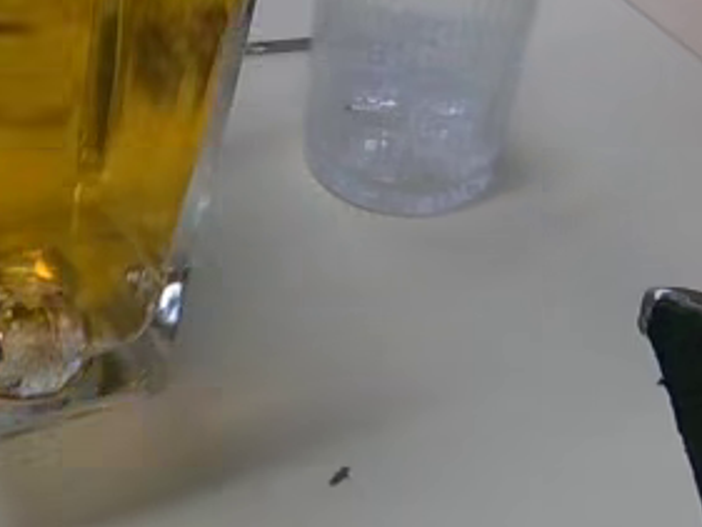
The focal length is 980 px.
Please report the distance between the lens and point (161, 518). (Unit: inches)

approximately 9.2 in

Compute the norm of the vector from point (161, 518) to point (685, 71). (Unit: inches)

approximately 11.4 in

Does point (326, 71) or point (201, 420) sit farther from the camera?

point (326, 71)

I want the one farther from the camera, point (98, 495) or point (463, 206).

point (463, 206)

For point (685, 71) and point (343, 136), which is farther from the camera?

point (685, 71)

